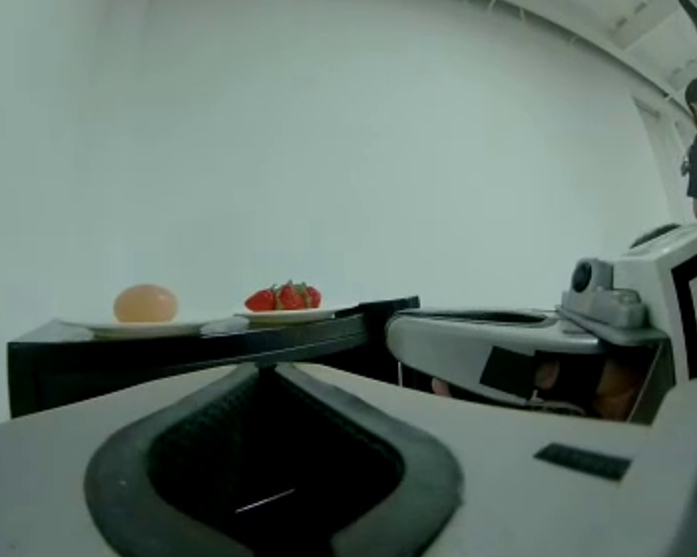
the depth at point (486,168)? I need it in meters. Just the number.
1.3
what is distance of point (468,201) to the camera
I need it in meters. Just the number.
1.3
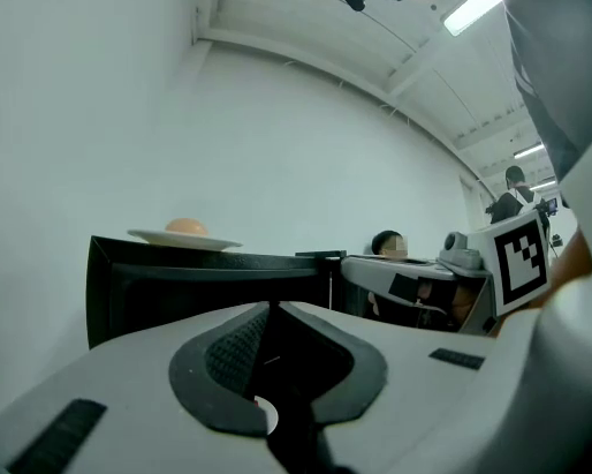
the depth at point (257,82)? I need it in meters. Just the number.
1.0
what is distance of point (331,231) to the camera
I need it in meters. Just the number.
1.2
